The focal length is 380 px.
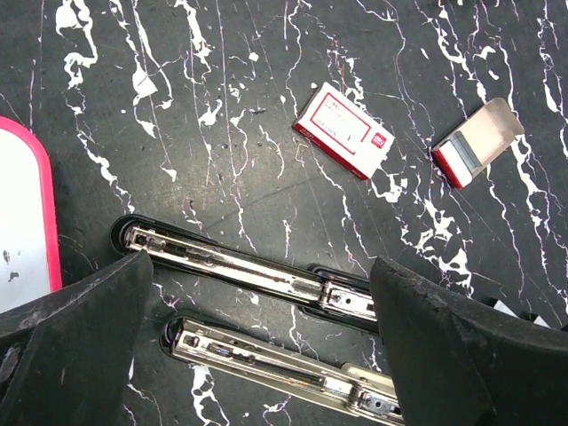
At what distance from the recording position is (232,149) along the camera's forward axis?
0.882 feet

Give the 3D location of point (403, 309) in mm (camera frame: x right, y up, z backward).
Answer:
(35, -28, -114)

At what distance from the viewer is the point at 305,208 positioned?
284mm

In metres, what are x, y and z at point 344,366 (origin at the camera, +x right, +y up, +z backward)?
(0.045, -0.115, -0.288)

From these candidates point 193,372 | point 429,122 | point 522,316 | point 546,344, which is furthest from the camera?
point 522,316

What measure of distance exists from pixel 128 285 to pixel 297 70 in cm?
21.5

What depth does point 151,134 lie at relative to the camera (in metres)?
0.253

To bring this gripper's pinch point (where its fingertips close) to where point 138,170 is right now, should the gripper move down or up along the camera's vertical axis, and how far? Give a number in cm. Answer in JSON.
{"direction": "up", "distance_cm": 4.7}

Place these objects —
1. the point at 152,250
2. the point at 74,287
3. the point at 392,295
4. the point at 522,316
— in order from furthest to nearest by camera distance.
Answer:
1. the point at 522,316
2. the point at 152,250
3. the point at 392,295
4. the point at 74,287

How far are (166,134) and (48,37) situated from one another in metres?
0.094

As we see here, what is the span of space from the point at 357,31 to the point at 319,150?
0.099 meters

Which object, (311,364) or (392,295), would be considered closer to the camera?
(392,295)

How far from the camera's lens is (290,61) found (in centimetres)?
28.3

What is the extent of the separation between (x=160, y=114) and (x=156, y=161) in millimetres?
33

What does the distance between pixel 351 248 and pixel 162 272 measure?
139mm

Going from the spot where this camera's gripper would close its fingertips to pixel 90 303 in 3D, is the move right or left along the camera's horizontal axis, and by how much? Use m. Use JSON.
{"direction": "left", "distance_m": 0.040}

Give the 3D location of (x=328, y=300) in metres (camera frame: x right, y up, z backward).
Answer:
(0.030, -0.059, -0.259)

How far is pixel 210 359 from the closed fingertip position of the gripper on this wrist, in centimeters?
11.9

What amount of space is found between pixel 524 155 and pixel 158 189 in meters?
0.310

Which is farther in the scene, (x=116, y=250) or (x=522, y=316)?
(x=522, y=316)

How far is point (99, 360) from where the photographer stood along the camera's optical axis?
101 mm

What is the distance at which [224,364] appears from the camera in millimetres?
239

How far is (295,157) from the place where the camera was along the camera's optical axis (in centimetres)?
28.2

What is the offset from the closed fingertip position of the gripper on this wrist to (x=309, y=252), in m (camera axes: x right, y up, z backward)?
(0.029, -0.010, -0.135)

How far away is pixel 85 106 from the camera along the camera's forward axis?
24.1 cm

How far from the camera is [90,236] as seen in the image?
24.1 centimetres

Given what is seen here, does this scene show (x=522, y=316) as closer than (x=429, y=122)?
No
